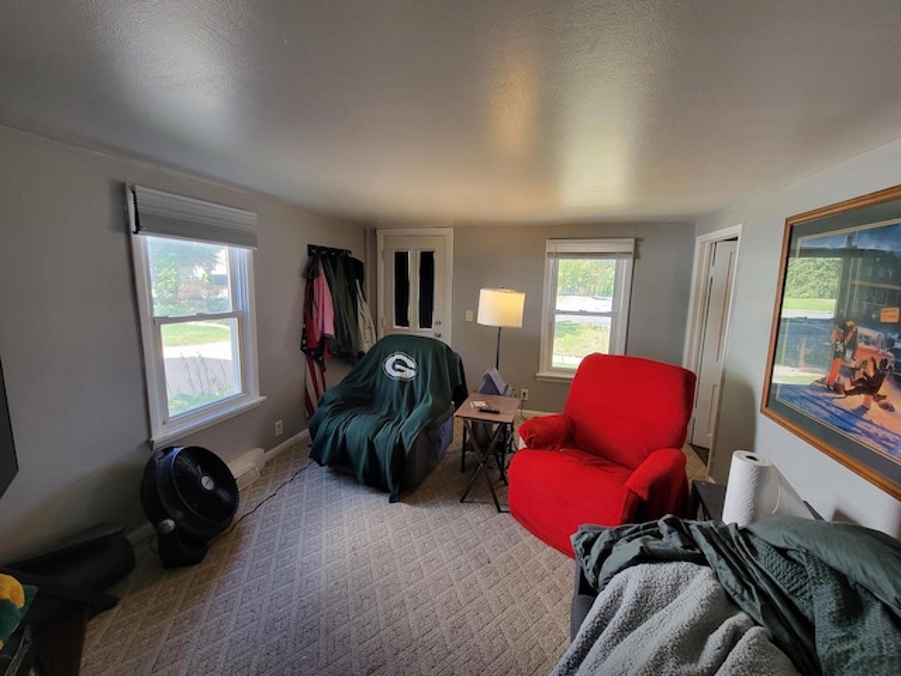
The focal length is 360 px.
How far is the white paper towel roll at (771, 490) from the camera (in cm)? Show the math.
Edge pixels: (721, 516), (814, 516)
Actual span ≈ 32.1 cm
Span in pixels = 814 − 721 = 93 px
Distance from the camera = focal length × actual span / span in pixels = 360 × 32.1 / 93 = 124.3 cm
